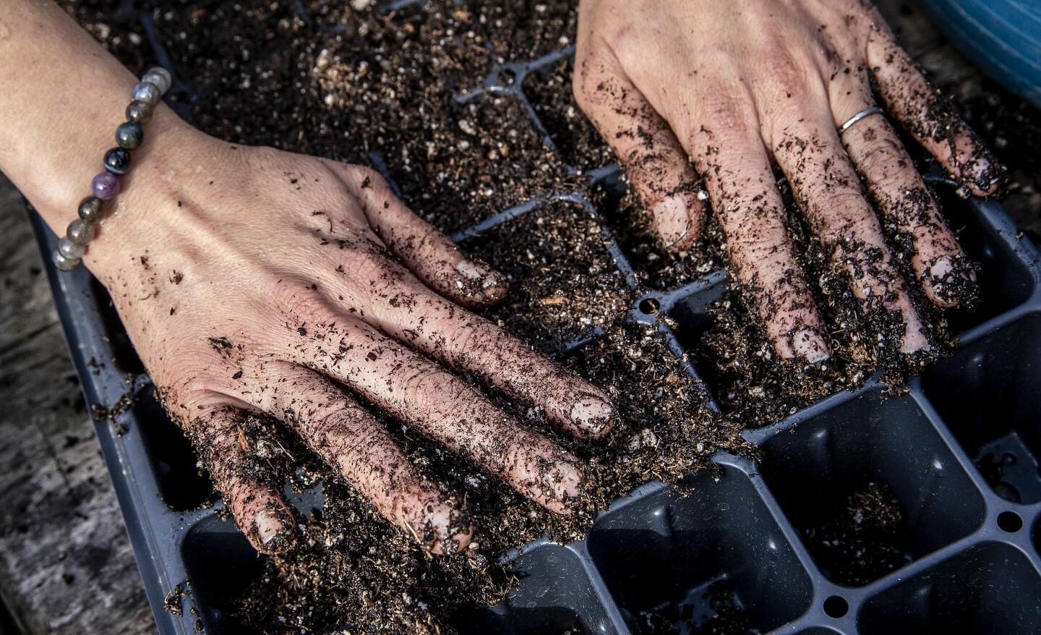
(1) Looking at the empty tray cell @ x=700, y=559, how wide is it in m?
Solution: Approx. 0.042 meters
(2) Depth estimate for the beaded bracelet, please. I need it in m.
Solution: Approx. 0.336 meters
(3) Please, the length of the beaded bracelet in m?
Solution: Approx. 0.062 meters
